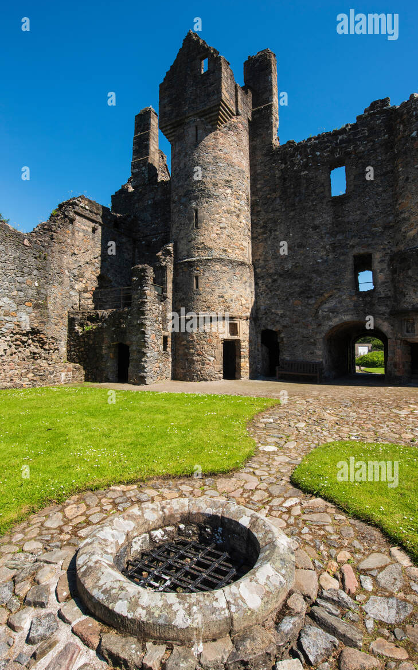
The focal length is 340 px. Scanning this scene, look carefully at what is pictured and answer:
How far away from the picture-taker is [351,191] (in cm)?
2035

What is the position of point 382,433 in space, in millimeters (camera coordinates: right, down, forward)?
(4049, 2316, 7889)

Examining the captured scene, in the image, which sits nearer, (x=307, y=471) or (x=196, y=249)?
(x=307, y=471)

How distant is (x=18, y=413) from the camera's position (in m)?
9.20

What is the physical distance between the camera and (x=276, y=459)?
6377 mm

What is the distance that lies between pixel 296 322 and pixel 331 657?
19680 millimetres

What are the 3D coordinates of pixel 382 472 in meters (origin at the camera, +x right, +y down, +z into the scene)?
(2.84, 2.25, 5.48)

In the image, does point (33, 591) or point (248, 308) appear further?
point (248, 308)

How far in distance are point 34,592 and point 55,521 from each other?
1.32 metres

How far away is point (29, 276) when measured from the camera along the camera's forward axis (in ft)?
55.9

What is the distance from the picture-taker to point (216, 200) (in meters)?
20.3

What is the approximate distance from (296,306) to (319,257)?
321 centimetres

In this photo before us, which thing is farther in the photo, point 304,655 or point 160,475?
point 160,475

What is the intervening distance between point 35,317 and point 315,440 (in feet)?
50.6

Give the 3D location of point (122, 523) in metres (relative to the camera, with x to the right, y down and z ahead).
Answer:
(-1.01, 2.21, 3.80)

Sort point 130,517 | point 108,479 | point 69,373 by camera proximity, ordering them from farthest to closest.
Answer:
point 69,373
point 108,479
point 130,517

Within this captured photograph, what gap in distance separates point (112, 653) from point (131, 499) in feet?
8.13

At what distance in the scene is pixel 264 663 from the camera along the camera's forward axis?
2401 mm

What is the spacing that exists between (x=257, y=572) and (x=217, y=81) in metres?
23.4

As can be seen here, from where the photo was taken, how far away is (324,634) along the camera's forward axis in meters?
2.67

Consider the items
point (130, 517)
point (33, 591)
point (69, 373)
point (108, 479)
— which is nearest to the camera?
point (33, 591)

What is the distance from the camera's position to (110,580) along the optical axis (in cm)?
290

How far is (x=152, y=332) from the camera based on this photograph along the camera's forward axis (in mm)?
18041
